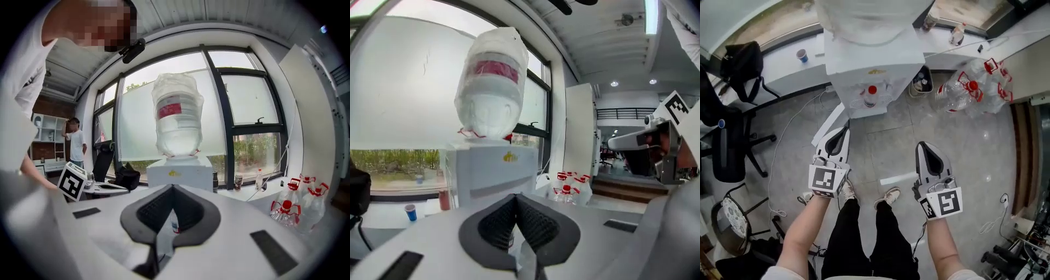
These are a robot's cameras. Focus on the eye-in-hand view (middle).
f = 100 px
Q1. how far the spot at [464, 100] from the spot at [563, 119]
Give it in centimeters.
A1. 153.3 centimeters

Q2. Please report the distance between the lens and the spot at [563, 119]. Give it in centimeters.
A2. 155.3 centimeters

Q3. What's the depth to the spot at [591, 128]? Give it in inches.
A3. 50.2 inches

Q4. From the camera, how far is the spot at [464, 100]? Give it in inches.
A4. 10.2 inches

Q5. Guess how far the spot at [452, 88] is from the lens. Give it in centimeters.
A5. 64.5 centimeters

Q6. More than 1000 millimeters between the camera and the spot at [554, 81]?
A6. yes

